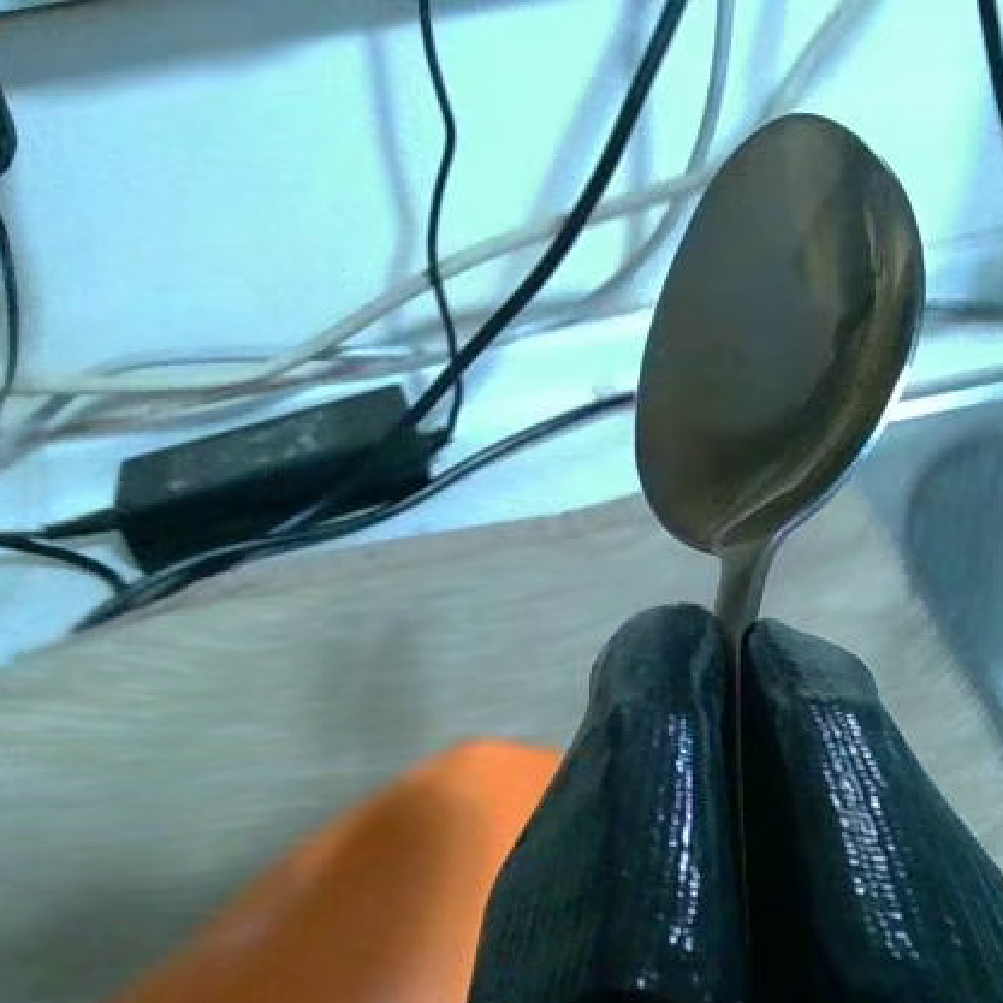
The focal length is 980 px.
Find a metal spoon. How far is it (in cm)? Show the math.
Location: (782, 335)
Edge pixels: (677, 537), (870, 152)
Size in the image = sqrt((870 - 677)^2 + (537 - 152)^2) = 431 px
Actual size: about 5.3 cm
Distance = focal length * actual size / size in the image = 980 * 5.3 / 431 = 12.1 cm
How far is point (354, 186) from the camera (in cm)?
41.2
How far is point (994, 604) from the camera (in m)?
0.465
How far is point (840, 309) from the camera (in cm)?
11.4
